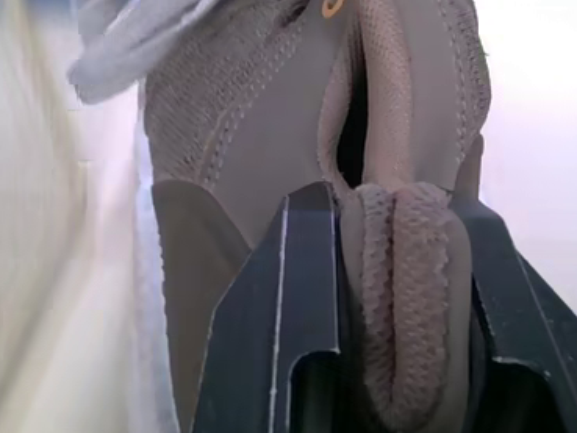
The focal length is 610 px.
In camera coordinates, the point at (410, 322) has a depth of 2.5 inches.
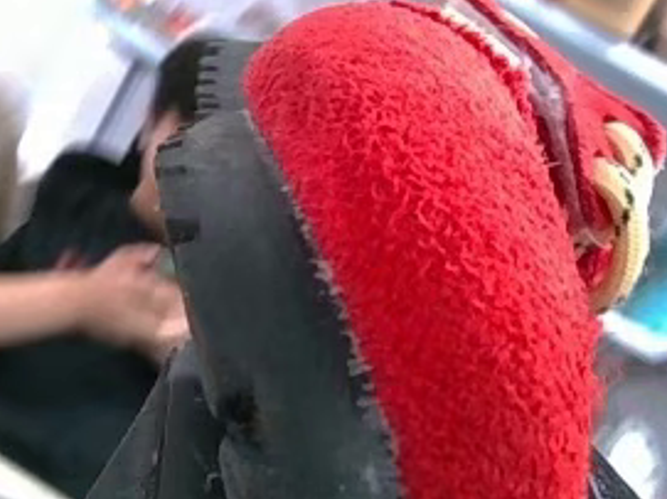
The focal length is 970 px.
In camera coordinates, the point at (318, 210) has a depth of 2.5 inches.
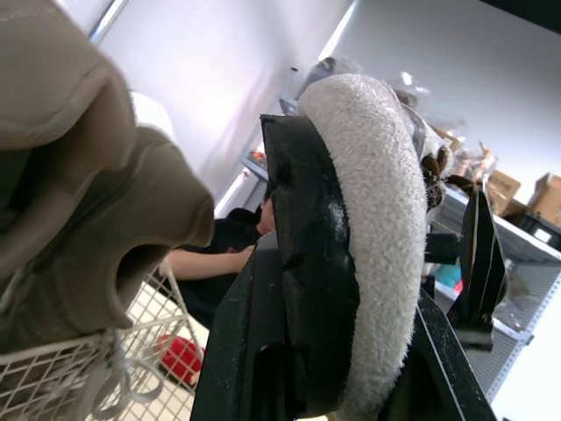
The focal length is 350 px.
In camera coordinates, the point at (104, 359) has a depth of 7.1 inches.
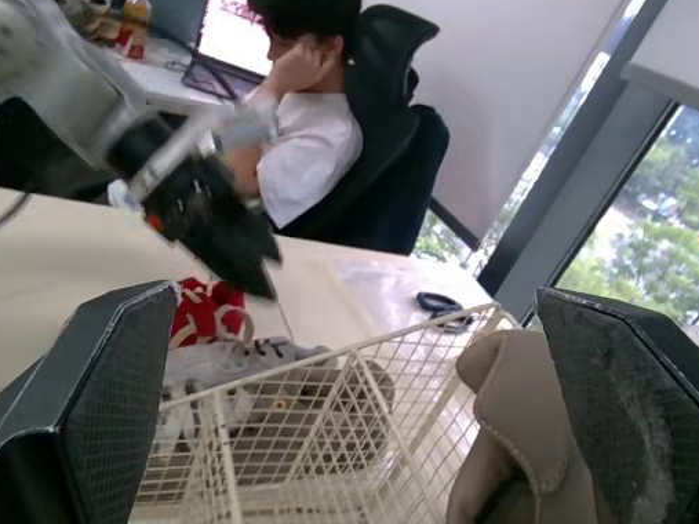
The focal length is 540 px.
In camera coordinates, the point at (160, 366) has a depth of 3.6 inches.
